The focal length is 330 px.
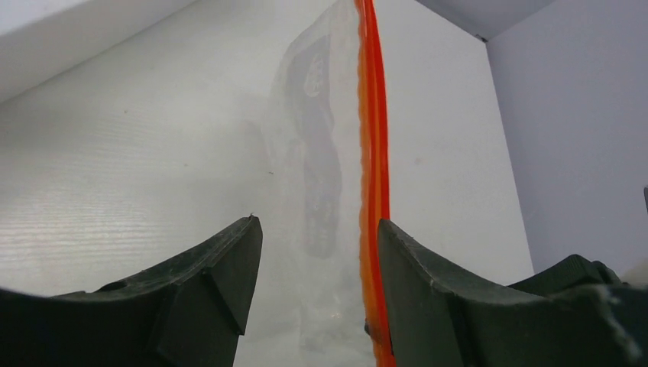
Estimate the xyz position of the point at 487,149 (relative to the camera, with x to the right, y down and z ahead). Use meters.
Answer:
(0.330, -0.079, 0.687)

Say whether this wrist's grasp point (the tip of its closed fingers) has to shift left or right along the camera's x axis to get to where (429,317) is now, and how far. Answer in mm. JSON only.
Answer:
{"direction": "right", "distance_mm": 26}

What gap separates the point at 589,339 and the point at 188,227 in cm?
32.3

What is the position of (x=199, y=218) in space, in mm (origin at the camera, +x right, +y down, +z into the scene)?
(-124, 30, 319)

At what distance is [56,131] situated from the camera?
0.268m

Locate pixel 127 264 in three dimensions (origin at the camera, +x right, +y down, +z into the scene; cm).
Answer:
(-16.9, 6.5, 27.6)

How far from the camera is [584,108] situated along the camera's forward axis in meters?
0.660

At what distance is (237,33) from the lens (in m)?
0.394

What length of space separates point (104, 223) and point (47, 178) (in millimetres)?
53

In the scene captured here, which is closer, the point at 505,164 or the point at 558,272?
the point at 558,272

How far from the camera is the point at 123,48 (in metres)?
0.313

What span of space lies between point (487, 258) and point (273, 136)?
450mm

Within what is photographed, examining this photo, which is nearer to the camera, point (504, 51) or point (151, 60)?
point (151, 60)

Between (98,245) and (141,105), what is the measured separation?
13.3cm

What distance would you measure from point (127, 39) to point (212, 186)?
0.163 m

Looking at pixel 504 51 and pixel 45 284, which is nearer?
pixel 45 284

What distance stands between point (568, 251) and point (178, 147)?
2.378 feet

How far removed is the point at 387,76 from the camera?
54.5 cm

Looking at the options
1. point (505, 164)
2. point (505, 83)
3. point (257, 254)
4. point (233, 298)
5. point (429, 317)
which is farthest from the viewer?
point (505, 83)

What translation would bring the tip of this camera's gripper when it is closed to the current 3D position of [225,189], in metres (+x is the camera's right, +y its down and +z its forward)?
(-0.101, -0.015, 0.193)

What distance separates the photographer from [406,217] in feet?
1.620

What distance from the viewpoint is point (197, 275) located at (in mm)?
83

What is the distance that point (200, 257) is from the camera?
0.095 metres

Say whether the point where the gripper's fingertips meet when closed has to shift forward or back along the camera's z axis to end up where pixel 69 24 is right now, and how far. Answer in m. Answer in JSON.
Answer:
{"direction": "forward", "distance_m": 0.049}

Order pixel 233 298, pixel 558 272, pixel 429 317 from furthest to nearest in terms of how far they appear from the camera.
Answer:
pixel 558 272, pixel 233 298, pixel 429 317

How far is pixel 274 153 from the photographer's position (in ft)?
1.257

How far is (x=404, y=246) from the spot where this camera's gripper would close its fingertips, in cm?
5.3
